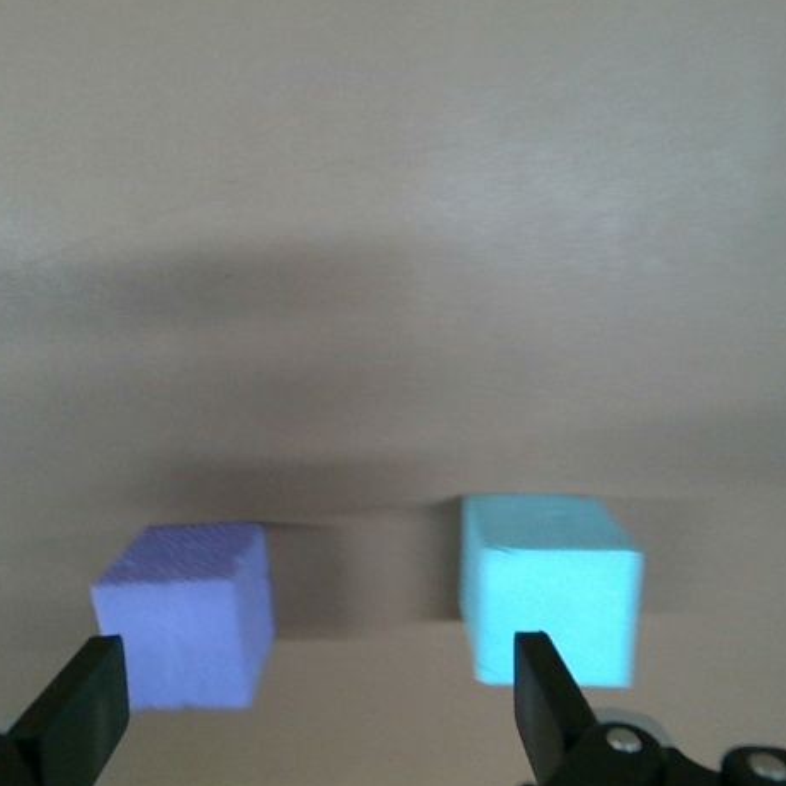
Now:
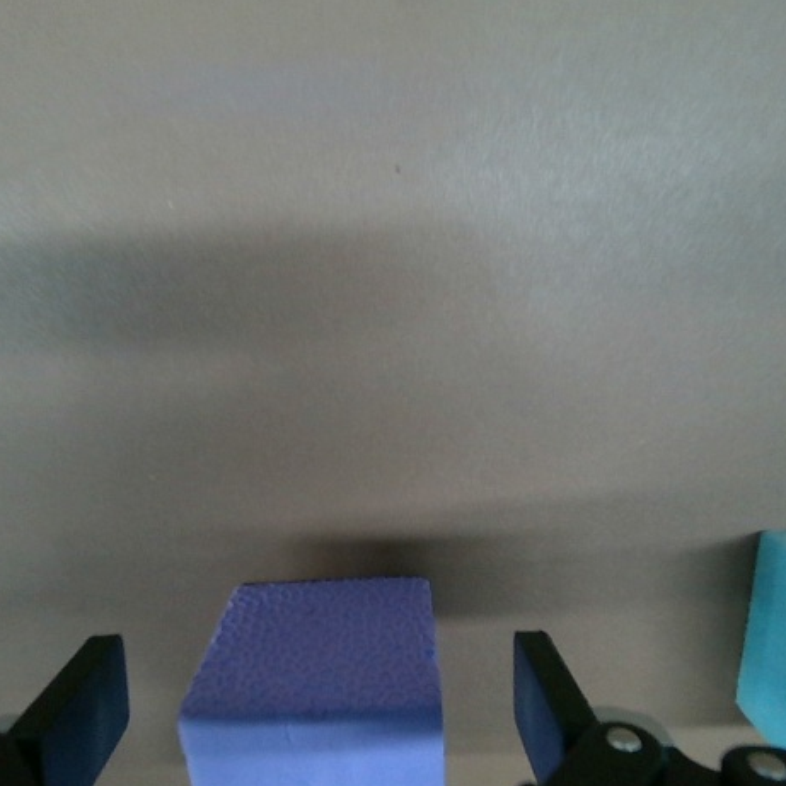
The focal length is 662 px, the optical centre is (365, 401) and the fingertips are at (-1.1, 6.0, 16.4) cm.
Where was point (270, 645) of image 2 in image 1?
[150, 551]
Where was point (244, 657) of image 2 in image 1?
[134, 557]
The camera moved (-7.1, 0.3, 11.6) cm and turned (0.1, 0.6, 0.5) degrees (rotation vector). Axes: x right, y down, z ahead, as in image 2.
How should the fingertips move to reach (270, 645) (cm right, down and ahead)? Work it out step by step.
Same point in image 1: (150, 551)
Lens distortion: small
Without the rotation = (150, 551) rotated by (-0.1, -0.6, -0.5) degrees = (144, 555)
Shift in x = 144 - 270 = -126 px
Pixels from centre = 144 - 365 = -221 px
Depth = (focal length * move right - pixels from centre * move ahead) / shift = (662 * (-7.1) - (-221) * 11.6) / (-126) = (-4700.2 - (-2563.6)) / (-126) = -2136.6 / (-126) = 17.0 cm
Right of the camera = (x - centre x) * depth / focal length = (270 - 365) * 17.0 / 662 = -2.4 cm
Down from the camera = (y - centre y) * depth / focal length = (645 - 401) * 17.0 / 662 = 6.3 cm
From the fingertips = (right, down, depth) - fingertips = (-2.4, 6.3, 17.0) - (-1.1, 6.0, 16.4) = (-1.3, 0.3, 0.6) cm
Between the fingers? maybe
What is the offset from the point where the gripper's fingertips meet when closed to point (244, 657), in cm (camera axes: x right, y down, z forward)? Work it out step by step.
Same point in image 1: (134, 557)
Lens distortion: small
Without the rotation = (134, 557) rotated by (-0.1, -0.6, -0.5) degrees = (127, 561)
Shift in x = 127 - 244 = -117 px
Pixels from centre = 127 - 365 = -238 px
Depth = (focal length * move right - pixels from centre * move ahead) / shift = (662 * (-7.1) - (-238) * 11.6) / (-117) = (-4700.2 - (-2760.8)) / (-117) = -1939.4 / (-117) = 16.6 cm
Right of the camera = (x - centre x) * depth / focal length = (244 - 365) * 16.6 / 662 = -3.0 cm
Down from the camera = (y - centre y) * depth / focal length = (657 - 401) * 16.6 / 662 = 6.4 cm
From the fingertips = (right, down, depth) - fingertips = (-3.0, 6.4, 16.6) - (-1.1, 6.0, 16.4) = (-1.9, 0.4, 0.2) cm
Between the fingers? yes
